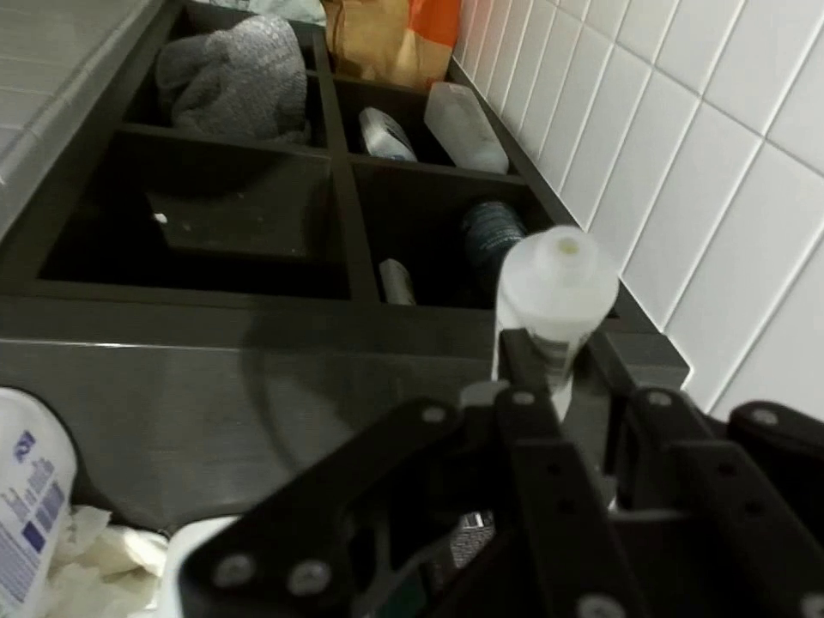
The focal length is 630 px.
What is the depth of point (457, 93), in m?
0.834
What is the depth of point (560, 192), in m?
0.647
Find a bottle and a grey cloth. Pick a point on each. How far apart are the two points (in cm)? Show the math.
Bottle: at (456, 121), depth ≈ 77.5 cm
Grey cloth: at (231, 71), depth ≈ 73.6 cm
Gap across the image ≈ 26.8 cm
Depth gap = 77.5 - 73.6 = 3.9 cm
Total distance = √(gap across the image² + depth gap²) = √(26.8² + 3.9²) = 27.1 cm
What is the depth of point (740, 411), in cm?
12.4
